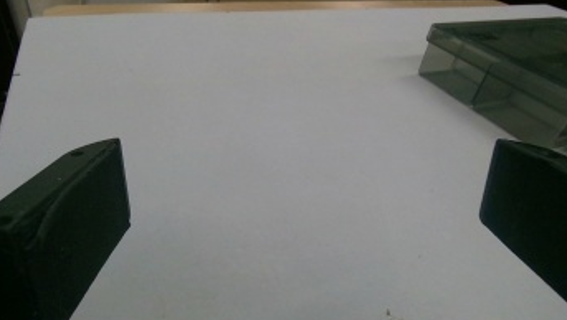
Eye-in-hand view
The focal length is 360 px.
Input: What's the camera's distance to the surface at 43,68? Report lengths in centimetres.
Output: 26.0 centimetres
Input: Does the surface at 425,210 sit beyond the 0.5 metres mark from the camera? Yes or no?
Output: no
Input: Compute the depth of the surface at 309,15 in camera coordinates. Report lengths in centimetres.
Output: 43.6 centimetres
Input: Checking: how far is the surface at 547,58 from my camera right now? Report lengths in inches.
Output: 11.5 inches
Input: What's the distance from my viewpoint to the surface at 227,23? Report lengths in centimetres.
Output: 38.0 centimetres
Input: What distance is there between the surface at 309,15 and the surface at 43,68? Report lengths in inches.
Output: 11.7 inches
